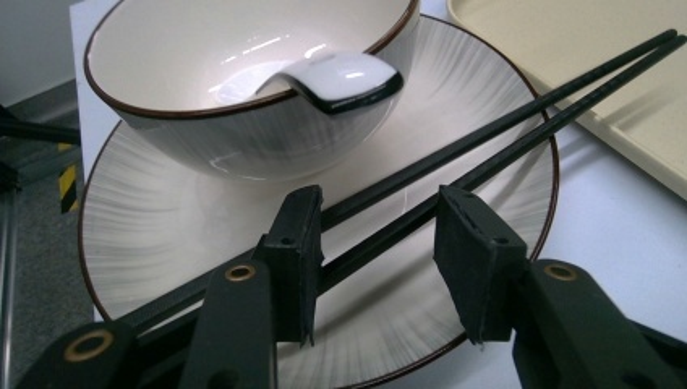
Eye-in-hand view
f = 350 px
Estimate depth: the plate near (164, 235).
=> 149 mm
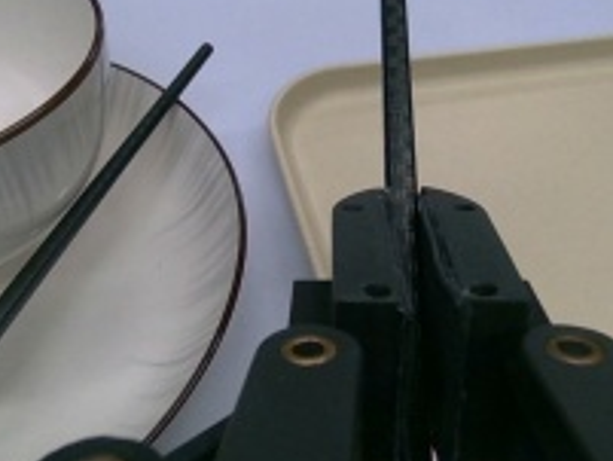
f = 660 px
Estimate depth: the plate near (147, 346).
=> 181 mm
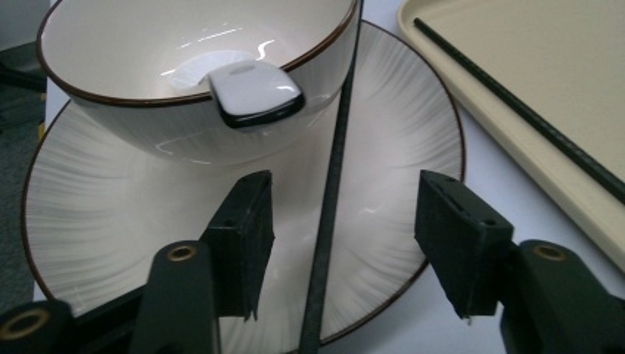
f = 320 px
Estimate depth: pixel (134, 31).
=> 141 mm
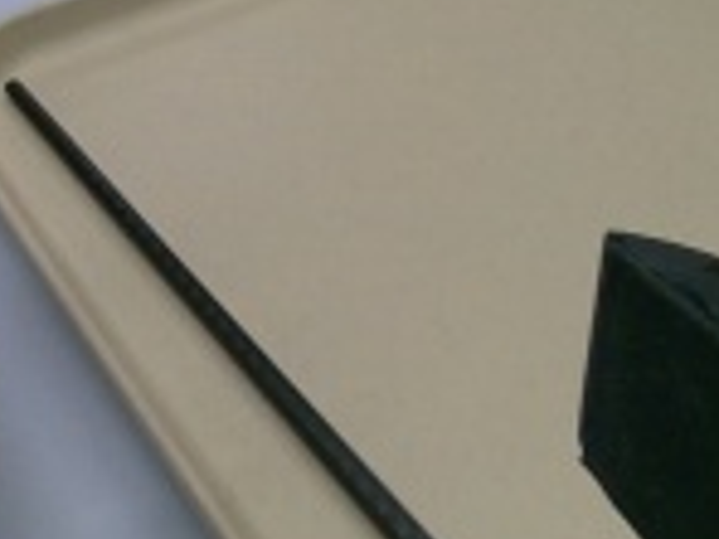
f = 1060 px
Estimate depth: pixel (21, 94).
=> 239 mm
